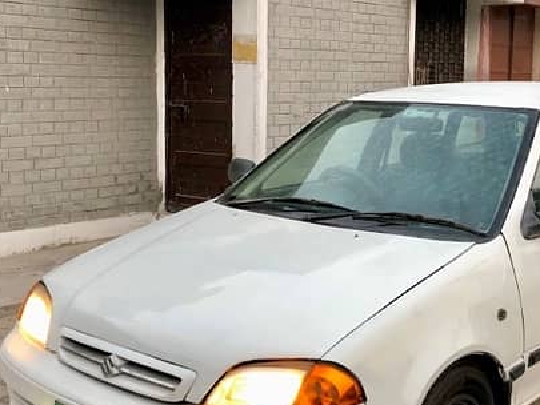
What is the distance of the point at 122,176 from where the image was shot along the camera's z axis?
27.6 ft

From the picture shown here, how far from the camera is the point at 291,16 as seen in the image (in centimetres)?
815

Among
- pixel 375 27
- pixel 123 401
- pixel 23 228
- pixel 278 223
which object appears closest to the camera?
pixel 123 401

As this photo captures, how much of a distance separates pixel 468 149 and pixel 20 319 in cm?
205

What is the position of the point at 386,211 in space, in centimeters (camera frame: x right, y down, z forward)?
(50, 4, 359)

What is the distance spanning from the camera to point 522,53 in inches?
479

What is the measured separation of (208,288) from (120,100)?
5.56 meters

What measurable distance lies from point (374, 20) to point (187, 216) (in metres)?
5.71

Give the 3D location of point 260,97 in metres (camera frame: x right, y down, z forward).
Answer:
(-0.08, -0.98, 7.92)

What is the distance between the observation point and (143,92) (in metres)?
8.52

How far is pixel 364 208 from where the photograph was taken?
366 centimetres

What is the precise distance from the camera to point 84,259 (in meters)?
3.65

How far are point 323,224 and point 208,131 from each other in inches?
196

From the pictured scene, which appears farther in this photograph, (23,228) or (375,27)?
(375,27)

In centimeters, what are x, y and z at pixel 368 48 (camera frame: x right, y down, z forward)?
(108, -169, 915)

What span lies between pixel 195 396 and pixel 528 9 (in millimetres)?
10779

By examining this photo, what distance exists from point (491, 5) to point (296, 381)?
31.9 feet

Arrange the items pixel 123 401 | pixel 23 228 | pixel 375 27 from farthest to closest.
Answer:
pixel 375 27 > pixel 23 228 > pixel 123 401

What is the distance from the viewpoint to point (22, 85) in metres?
7.49

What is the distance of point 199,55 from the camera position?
8.38 metres

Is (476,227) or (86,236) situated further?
(86,236)

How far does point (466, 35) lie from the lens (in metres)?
11.4

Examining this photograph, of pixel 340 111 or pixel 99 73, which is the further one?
pixel 99 73
